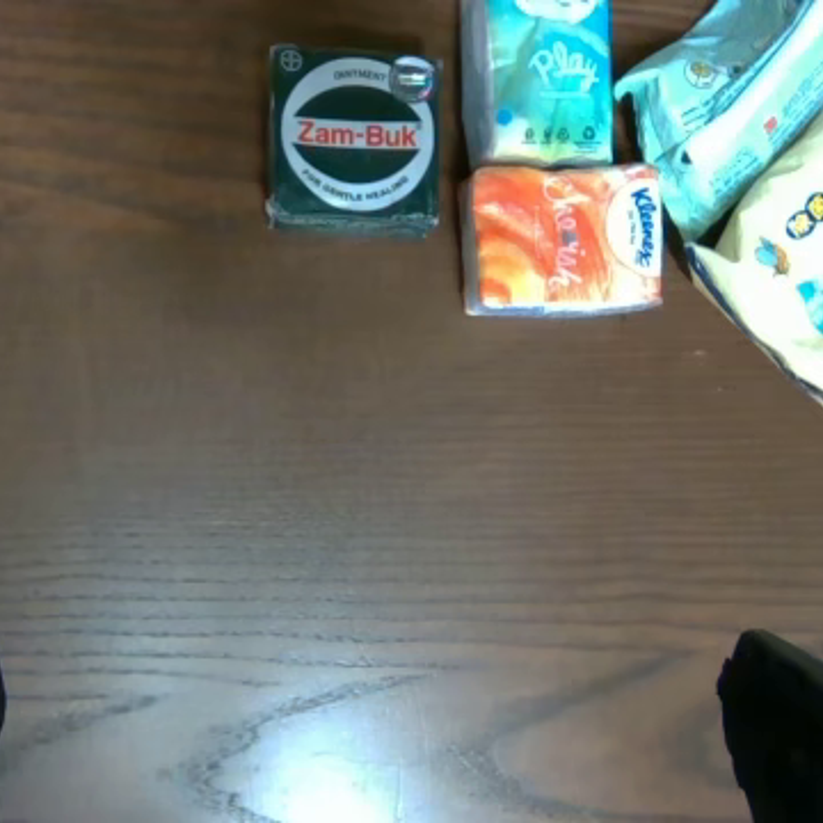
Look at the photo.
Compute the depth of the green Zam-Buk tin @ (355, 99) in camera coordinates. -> 10.6 in.
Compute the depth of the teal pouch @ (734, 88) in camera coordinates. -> 10.6 in.
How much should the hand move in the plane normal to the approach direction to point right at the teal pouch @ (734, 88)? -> Right by 5.4 in and up by 2.4 in.
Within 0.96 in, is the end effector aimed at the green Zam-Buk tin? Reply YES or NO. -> NO.
